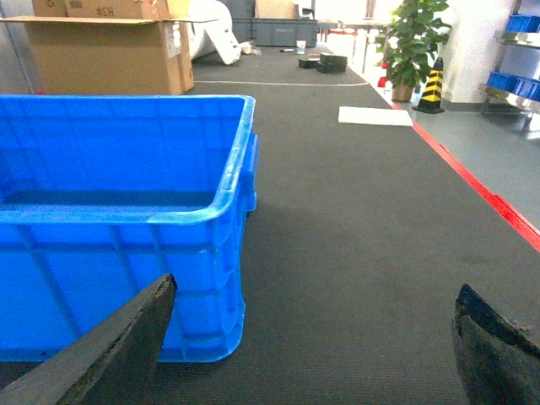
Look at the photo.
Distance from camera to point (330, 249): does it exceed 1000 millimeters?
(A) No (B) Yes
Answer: A
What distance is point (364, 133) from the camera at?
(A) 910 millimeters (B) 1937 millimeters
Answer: A
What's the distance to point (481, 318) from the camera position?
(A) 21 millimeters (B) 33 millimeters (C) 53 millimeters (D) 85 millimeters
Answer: D
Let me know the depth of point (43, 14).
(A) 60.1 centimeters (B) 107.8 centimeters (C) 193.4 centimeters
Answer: B
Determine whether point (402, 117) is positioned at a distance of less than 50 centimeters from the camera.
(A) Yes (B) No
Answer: B
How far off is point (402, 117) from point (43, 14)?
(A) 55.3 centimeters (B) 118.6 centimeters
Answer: B
